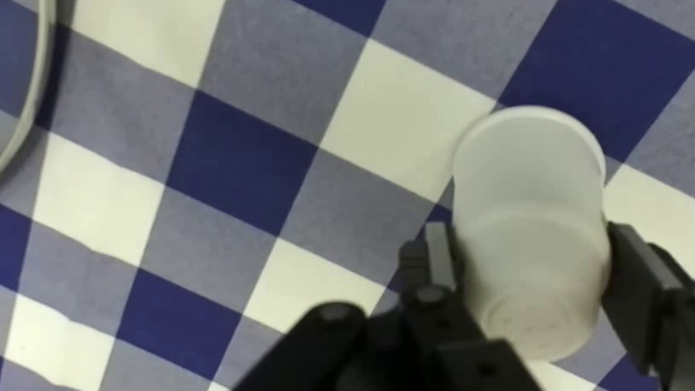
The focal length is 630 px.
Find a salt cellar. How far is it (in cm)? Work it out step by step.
Position in the image: (530, 219)
Edges: (456, 239), (606, 230)
Apparent size = sqrt((606 - 456)^2 + (239 - 230)^2) = 150 px
True size ≈ 3.7 cm
Depth = focal length * true size / apparent size = 630 * 3.7 / 150 = 15.5 cm
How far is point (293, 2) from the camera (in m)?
0.19
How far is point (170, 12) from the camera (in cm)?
19.6
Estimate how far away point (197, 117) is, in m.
0.21
